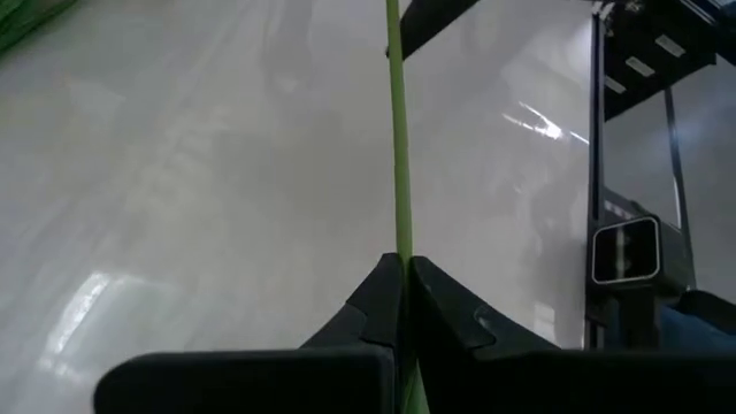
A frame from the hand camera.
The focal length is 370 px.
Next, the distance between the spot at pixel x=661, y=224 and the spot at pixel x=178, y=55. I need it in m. Approximately 0.31 m.
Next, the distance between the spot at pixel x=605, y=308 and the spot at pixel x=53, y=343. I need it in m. Approximately 0.30 m.
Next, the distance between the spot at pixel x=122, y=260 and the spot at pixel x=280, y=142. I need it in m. Approximately 0.10 m.
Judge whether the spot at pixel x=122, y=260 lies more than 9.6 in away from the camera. no
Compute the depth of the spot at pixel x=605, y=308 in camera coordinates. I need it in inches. 10 in or so.
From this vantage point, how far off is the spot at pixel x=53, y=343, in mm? About 150 mm.
